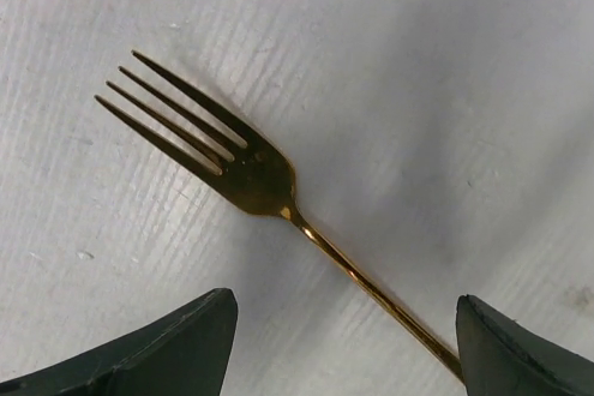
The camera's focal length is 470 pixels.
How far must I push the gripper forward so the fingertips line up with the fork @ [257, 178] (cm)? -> 3.2 centimetres
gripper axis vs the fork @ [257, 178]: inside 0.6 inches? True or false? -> False
